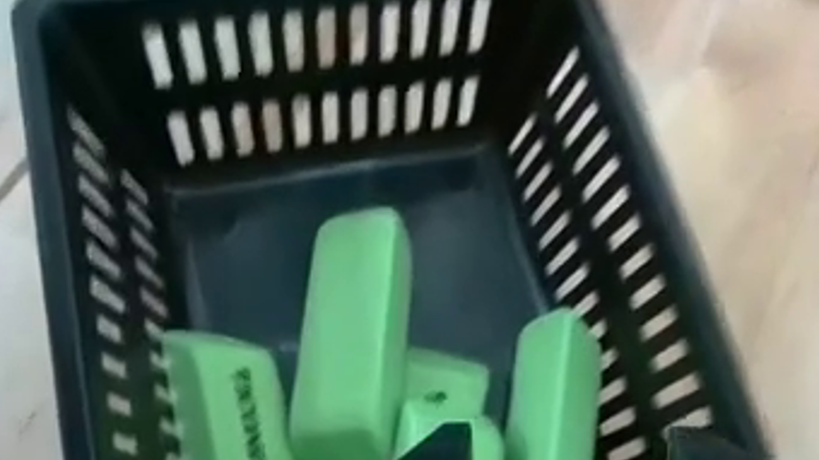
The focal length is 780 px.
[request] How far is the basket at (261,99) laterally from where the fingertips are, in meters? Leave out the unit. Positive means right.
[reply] -0.065
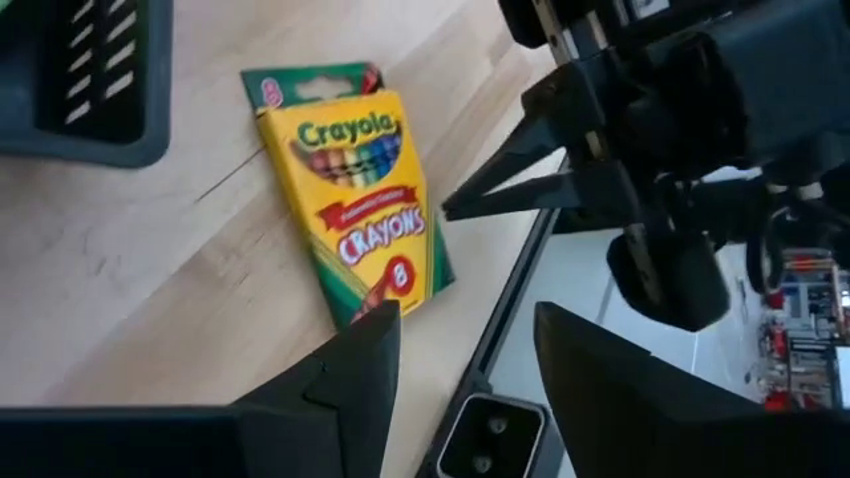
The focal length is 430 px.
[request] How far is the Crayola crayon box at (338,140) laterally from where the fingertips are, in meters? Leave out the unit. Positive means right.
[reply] -0.047
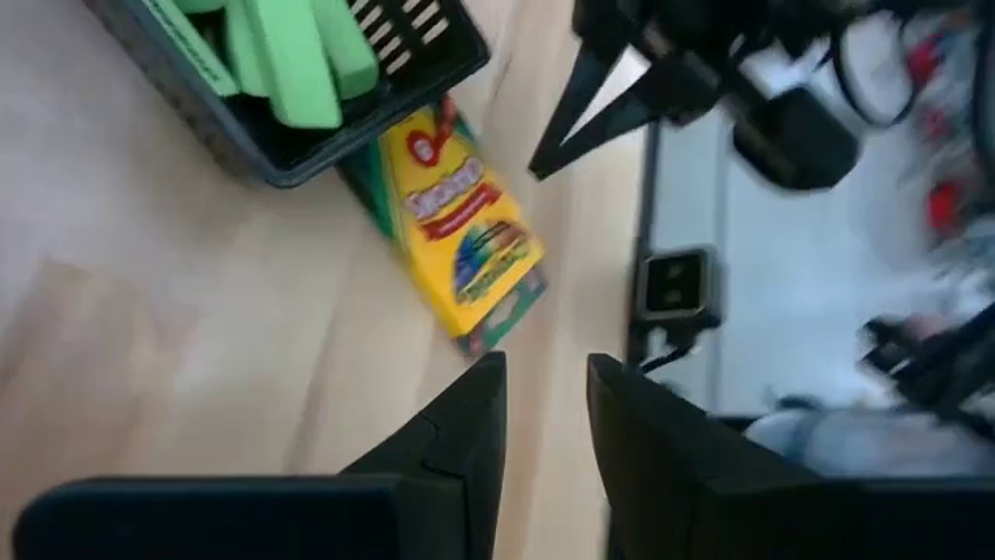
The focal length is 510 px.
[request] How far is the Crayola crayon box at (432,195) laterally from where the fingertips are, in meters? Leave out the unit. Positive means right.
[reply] -0.041
